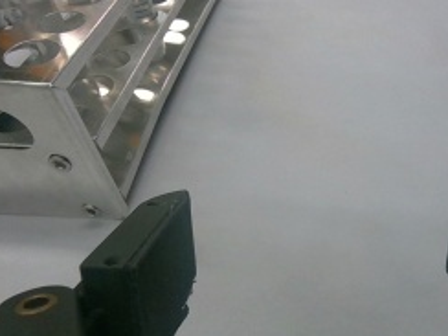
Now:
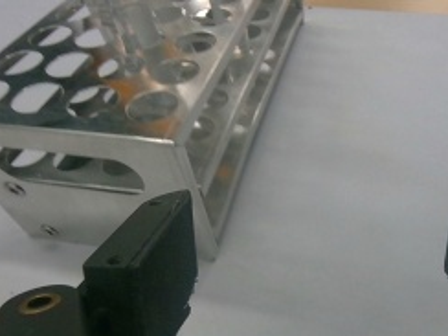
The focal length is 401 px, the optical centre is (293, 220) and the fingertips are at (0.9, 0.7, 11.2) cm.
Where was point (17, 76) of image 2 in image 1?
out of view
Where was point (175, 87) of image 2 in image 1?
[58, 35]
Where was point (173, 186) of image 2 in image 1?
[62, 135]
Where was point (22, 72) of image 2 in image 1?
out of view
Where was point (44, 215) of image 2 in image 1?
out of view
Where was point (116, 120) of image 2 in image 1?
out of view
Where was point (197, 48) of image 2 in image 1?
[87, 3]
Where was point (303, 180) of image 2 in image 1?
[220, 143]
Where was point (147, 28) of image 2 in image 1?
out of view
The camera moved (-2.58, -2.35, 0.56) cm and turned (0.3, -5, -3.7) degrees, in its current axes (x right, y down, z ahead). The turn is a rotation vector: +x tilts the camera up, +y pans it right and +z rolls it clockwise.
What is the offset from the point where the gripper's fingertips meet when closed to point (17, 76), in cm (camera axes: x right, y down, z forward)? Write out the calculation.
In image 1: out of view, so can't triangulate
Estimated depth: about 16.1 cm
Right of the camera: about -11.2 cm
Down from the camera: about -5.9 cm
Offset = (right, down, depth) - fingertips = (-11.2, -5.9, 16.1) - (0.9, 0.7, 11.2) = (-12.1, -6.6, 4.9) cm
Between the fingers? no
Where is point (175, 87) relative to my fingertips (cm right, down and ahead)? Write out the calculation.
In image 1: (58, 35)
Lens distortion: small
Corrected for the turn = (58, 35) rotated by (-0.3, 5, 3.7) degrees = (115, 33)
Parallax in x = 115 - 175 = -60 px
Pixels from centre = 115 - 293 = -178 px
Depth = (focal length * move right - pixels from centre * move ahead) / parallax = (401 * (-2.58) - (-178) * 0.56) / (-60) = (-1034.58 - (-99.68)) / (-60) = -934.9 / (-60) = 15.6 cm
Right of the camera = (x - centre x) * depth / focal length = (175 - 293) * 15.6 / 401 = -4.6 cm
Down from the camera = (y - centre y) * depth / focal length = (87 - 220) * 15.6 / 401 = -5.2 cm
Offset = (right, down, depth) - fingertips = (-4.6, -5.2, 15.6) - (0.9, 0.7, 11.2) = (-5.5, -5.9, 4.4) cm
Between the fingers? no
